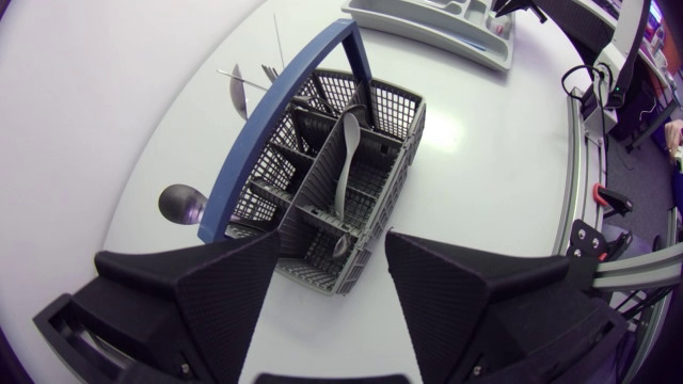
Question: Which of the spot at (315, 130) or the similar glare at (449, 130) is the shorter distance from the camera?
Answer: the spot at (315, 130)

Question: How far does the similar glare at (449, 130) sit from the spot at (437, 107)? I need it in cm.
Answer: about 4.7 cm

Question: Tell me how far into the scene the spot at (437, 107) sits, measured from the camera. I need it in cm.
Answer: about 35.6 cm

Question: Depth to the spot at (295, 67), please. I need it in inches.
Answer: about 6.0 in

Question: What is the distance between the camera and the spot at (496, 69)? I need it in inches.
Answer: about 13.8 in

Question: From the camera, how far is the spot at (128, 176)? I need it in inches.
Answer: about 19.8 in

